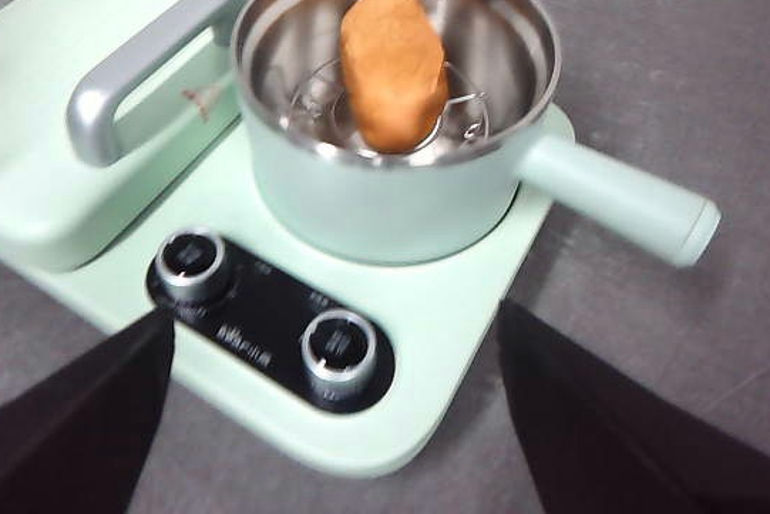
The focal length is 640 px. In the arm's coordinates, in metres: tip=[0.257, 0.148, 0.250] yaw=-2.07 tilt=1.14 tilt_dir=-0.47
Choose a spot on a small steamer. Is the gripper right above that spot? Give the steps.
Small steamer: at (396, 164)
Where the gripper would land: below the picture
Offset right in the picture ≈ 0.019 m
Offset up in the picture ≈ 0.121 m
Picture right, in the arm's axes = (cos(yaw), sin(yaw)) = (cos(-2.07), sin(-2.07)) = (-0.479, -0.878)
Picture up, in the arm's axes = (-sin(yaw), cos(yaw)) = (0.878, -0.479)
Move = offset right · picture right + offset up · picture up = 0.019 · (-0.479, -0.878) + 0.121 · (0.878, -0.479) = (0.097, -0.075) m
New position = tip + move = (0.257, 0.148) + (0.097, -0.075) = (0.354, 0.073) m
Distance to move = √(0.097² + (-0.075)²) = 0.123 m
Lined up (within 0.02 m)? 0.123 ≥ 0.02, so no
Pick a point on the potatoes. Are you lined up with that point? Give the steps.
Potatoes: at (393, 84)
Where the gripper would land: below the picture
Offset right in the picture ≈ 0.022 m
Offset up in the picture ≈ 0.175 m
Picture right, in the arm's axes = (cos(yaw), sin(yaw)) = (cos(-2.07), sin(-2.07)) = (-0.479, -0.878)
Picture up, in the arm's axes = (-sin(yaw), cos(yaw)) = (0.878, -0.479)
Move = offset right · picture right + offset up · picture up = 0.022 · (-0.479, -0.878) + 0.175 · (0.878, -0.479) = (0.143, -0.103) m
New position = tip + move = (0.257, 0.148) + (0.143, -0.103) = (0.400, 0.045) m
Distance to move = √(0.143² + (-0.103)²) = 0.176 m
Lined up (within 0.02 m)? 0.176 ≥ 0.02, so no
